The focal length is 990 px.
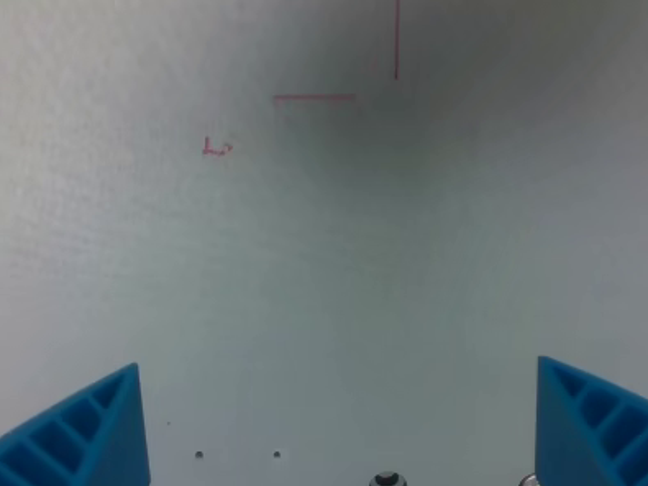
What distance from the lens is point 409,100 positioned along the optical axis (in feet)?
1.338

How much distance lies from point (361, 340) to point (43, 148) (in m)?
0.157

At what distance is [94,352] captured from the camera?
1.452ft

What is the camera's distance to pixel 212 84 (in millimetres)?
405

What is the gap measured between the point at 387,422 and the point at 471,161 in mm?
127

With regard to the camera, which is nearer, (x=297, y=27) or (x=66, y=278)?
(x=297, y=27)

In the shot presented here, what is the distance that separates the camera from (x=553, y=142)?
0.414 m

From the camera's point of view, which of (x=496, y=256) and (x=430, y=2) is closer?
(x=430, y=2)

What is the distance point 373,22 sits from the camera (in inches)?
15.66

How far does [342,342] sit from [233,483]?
0.293 feet

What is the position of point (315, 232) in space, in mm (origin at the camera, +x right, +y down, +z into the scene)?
(-3, -5, 426)

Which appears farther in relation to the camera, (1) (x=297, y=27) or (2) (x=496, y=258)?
(2) (x=496, y=258)

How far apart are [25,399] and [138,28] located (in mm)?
175

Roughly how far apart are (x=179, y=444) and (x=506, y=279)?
6.60 inches

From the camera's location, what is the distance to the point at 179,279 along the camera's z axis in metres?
0.432

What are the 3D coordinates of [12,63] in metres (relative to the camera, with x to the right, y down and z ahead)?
(-0.122, -0.070, 0.401)

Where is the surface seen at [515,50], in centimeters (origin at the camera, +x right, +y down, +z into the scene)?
(7.6, -7.6, 40.2)

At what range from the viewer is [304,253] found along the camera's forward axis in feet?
1.406

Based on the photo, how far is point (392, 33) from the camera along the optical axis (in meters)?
0.399

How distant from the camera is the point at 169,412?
0.453m

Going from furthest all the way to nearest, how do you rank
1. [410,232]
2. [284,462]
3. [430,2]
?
[284,462]
[410,232]
[430,2]

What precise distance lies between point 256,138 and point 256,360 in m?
0.101

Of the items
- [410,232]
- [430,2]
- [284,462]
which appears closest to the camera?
[430,2]
